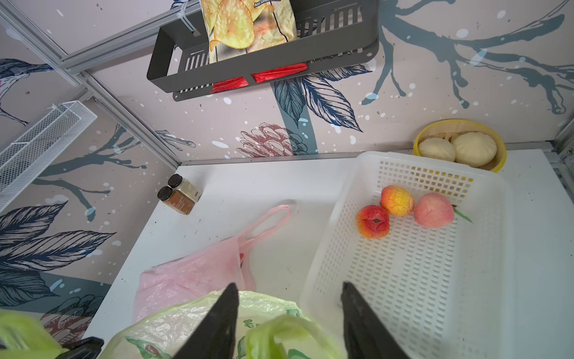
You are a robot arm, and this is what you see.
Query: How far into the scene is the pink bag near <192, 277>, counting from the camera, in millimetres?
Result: 519 mm
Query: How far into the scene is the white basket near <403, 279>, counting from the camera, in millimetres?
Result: 394 mm
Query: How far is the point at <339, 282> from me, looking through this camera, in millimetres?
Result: 424 mm
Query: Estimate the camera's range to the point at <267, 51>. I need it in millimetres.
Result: 285 mm
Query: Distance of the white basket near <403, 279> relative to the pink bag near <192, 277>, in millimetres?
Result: 492 mm
